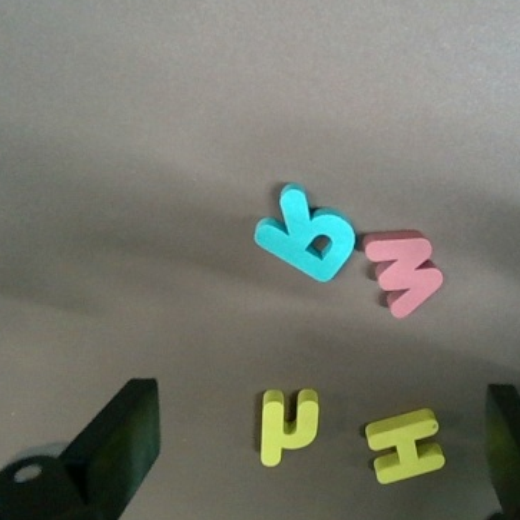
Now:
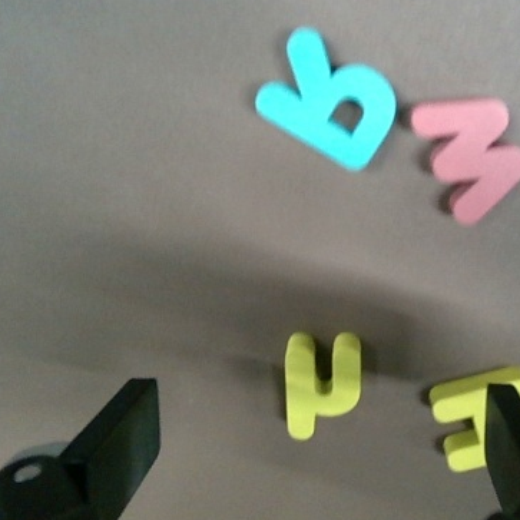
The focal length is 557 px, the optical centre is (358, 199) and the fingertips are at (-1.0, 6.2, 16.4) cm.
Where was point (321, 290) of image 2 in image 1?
[291, 359]
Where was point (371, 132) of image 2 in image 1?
[336, 258]
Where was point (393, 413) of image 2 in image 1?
[338, 444]
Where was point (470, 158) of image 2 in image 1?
[404, 275]
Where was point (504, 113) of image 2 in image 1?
[429, 246]
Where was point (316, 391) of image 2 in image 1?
[284, 430]
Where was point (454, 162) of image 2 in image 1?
[393, 278]
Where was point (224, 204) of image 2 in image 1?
[223, 301]
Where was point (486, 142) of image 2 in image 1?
[415, 265]
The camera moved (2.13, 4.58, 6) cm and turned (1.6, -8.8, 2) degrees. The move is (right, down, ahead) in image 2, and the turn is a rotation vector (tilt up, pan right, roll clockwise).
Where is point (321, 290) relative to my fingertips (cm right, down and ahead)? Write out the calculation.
In image 1: (291, 359)
Lens distortion: small
With the camera's turn undone = (291, 359) rotated by (-1.6, 8.8, -2) degrees = (383, 376)
Parallax in y = 376 − 290 = 86 px
Pixels from centre = 376 − 199 = 177 px
Depth = (focal length × move down − pixels from centre × move ahead) / parallax = (557 × 4.58 − 177 × 6) / 86 = (2551.06 − 1062) / 86 = 1489.06 / 86 = 17.3 cm
Right of the camera = (x − centre x) × depth / focal length = (321 − 358) × 17.3 / 557 = -1.1 cm
Down from the camera = (y − centre y) × depth / focal length = (290 − 199) × 17.3 / 557 = 2.8 cm
From the fingertips = (right, down, depth) − fingertips = (-1.1, 2.8, 17.3) − (-1.0, 6.2, 16.4) = (-0.1, -3.4, 0.9) cm
Between the fingers? no
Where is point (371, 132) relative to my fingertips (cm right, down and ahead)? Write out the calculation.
In image 1: (336, 258)
Lens distortion: small
With the camera's turn undone = (336, 258) rotated by (-1.6, 8.8, -2) degrees = (424, 273)
Parallax in y = 273 − 132 = 141 px
Pixels from centre = 273 − 199 = 74 px
Depth = (focal length × move down − pixels from centre × move ahead) / parallax = (557 × 4.58 − 74 × 6) / 141 = (2551.06 − 444) / 141 = 2107.06 / 141 = 14.9 cm
Right of the camera = (x − centre x) × depth / focal length = (371 − 358) × 14.9 / 557 = 0.3 cm
Down from the camera = (y − centre y) × depth / focal length = (132 − 199) × 14.9 / 557 = -1.8 cm
From the fingertips = (right, down, depth) − fingertips = (0.3, -1.8, 14.9) − (-1.0, 6.2, 16.4) = (1.3, -8.0, -1.5) cm
Between the fingers? no
